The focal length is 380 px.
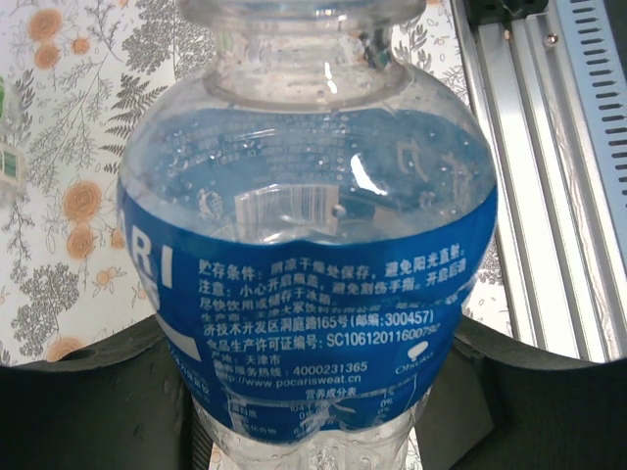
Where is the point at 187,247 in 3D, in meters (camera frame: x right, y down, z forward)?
(-0.018, 0.002, 0.056)

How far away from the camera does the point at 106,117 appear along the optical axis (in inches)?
15.08

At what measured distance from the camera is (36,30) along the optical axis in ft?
1.366

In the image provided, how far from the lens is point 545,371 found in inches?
2.11

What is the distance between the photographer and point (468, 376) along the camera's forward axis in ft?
0.259

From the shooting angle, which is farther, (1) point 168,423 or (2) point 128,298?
(2) point 128,298

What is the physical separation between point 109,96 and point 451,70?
0.337m

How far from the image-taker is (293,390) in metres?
0.065

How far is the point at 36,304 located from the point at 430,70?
0.424 m

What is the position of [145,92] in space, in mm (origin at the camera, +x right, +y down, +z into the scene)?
(-166, -144, 384)

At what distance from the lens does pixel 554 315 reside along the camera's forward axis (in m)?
0.300

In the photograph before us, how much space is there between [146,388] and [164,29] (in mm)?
423

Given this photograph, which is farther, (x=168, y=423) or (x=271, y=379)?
(x=168, y=423)

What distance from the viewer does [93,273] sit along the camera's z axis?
0.350 m

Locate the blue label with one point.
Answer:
(313, 245)

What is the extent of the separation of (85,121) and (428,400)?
41.5 cm

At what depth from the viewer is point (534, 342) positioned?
29.7cm
